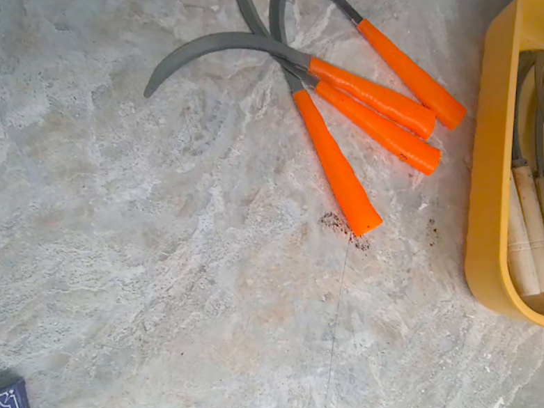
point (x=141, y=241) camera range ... 393 mm
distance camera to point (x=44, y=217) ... 374 mm
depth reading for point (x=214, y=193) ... 422 mm
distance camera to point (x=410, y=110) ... 490 mm
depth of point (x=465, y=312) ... 481 mm
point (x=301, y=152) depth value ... 459 mm
